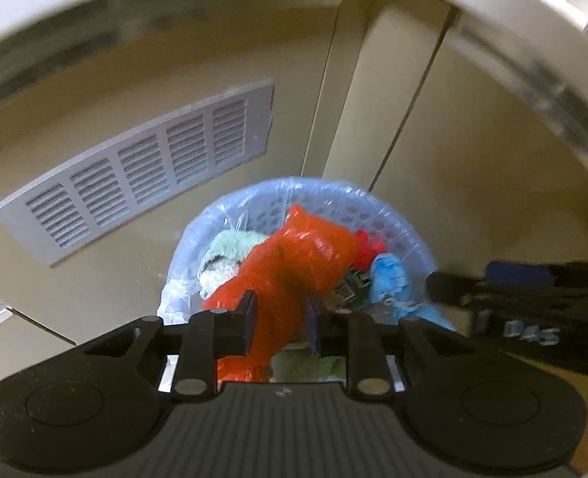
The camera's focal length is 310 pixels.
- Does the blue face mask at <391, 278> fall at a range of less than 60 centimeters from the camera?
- Yes
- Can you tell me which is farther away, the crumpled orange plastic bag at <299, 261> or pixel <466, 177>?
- Pixel <466, 177>
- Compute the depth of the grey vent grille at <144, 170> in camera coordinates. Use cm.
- Approx. 20.7 centimeters
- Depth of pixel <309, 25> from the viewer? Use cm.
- Approx. 19.8 centimeters
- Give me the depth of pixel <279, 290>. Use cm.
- Approx. 14.9 centimeters
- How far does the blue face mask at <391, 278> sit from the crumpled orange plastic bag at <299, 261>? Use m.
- Approx. 0.139 meters
